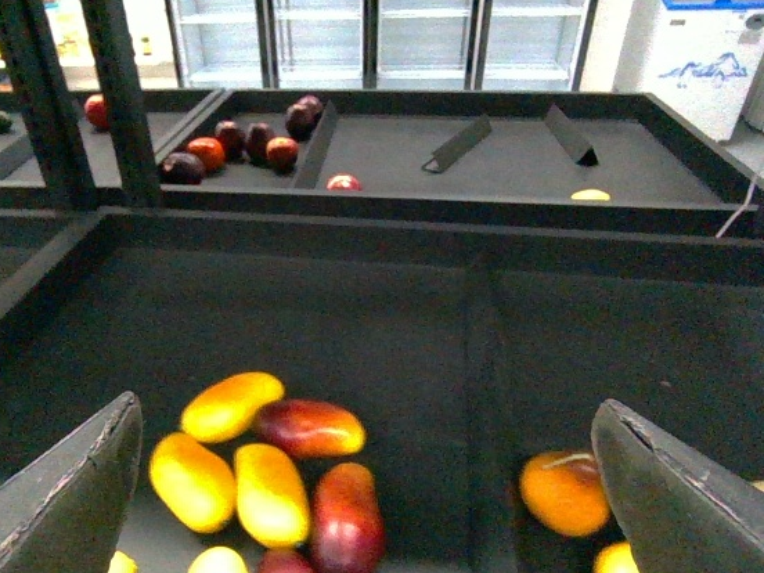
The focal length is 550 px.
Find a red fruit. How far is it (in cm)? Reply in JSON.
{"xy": [335, 548], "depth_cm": 46.9}
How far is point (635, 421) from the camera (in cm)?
9.1
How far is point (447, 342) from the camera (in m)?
0.766
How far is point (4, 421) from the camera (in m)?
0.660
